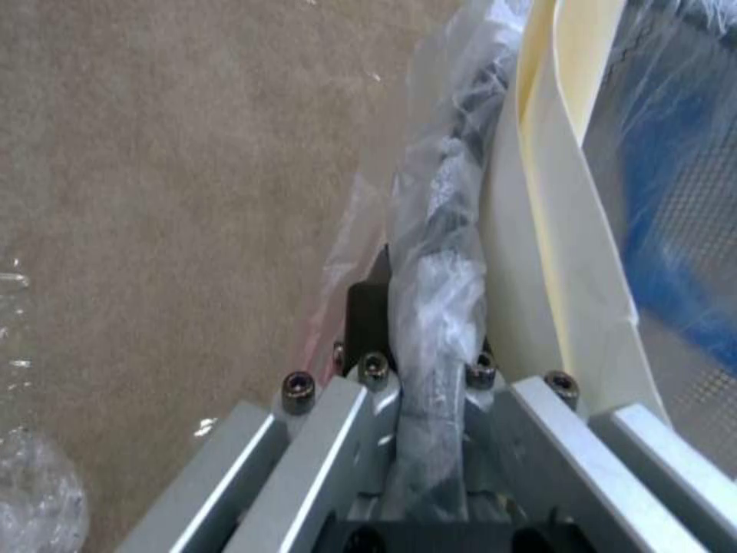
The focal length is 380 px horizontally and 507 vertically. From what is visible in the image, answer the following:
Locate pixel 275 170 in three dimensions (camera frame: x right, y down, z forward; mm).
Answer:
(-138, -118, 561)

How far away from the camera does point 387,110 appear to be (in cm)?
72.4

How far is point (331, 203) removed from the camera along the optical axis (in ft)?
1.921

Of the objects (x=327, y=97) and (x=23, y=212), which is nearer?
(x=23, y=212)

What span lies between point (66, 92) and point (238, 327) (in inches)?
12.47

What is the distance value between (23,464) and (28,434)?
23 millimetres

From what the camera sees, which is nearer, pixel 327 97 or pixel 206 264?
pixel 206 264

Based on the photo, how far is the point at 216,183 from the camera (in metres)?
0.514

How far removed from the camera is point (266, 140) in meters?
0.571

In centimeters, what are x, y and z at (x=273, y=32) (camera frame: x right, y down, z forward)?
(-16.9, -32.7, 67.3)

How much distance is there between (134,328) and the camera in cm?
41.7

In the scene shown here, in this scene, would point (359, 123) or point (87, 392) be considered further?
point (359, 123)

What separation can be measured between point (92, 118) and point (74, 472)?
333 mm

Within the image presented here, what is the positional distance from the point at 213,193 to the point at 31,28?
27.9cm

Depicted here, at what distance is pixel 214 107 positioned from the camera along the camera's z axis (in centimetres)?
55.5

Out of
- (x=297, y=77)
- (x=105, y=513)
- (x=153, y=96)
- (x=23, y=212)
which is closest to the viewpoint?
(x=105, y=513)

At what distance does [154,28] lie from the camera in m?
0.570

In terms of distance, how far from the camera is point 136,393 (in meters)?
0.397

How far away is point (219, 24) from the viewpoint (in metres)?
0.630

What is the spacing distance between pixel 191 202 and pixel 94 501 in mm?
272

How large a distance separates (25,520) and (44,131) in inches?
13.11

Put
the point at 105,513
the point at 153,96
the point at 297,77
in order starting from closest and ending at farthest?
1. the point at 105,513
2. the point at 153,96
3. the point at 297,77

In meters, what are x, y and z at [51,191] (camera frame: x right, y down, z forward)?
(-0.363, -0.072, 0.427)
